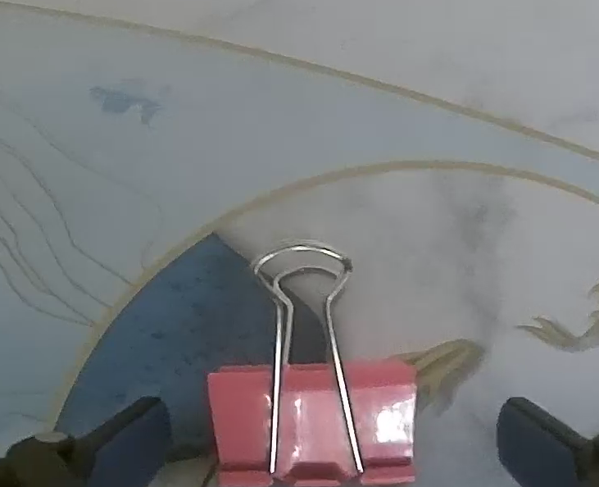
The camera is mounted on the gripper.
### Depth reading at point <138, 1>? Tell me briefly.
About 0.268m from the camera.

### What distance is point <363, 399> from the camera at? Tell me briefly.
Close to 0.144m.

### Point <257, 268> is how far from point <138, 1>? Tell me briefly.
About 0.159m apart.

### closer one? point <397, 330> / point <333, 407>
Tell me briefly.
That would be point <333, 407>.

### Which is farther out, point <574, 20> or point <257, 268>? Tell me briefly.
Point <574, 20>.

### What's the distance to point <408, 248> from the camera position? Tell me briefly.
It's 0.191m away.

